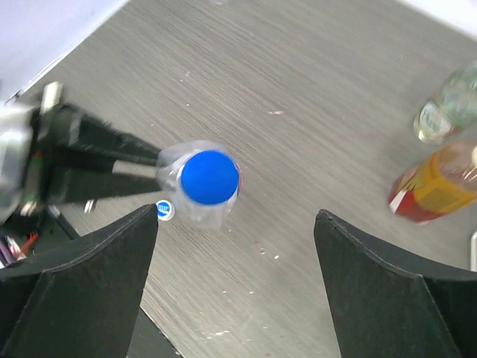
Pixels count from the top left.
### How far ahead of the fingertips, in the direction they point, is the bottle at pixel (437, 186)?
11.4 cm.

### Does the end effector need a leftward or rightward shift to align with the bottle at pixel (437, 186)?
Right.

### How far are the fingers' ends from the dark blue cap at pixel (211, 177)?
2.3 cm.

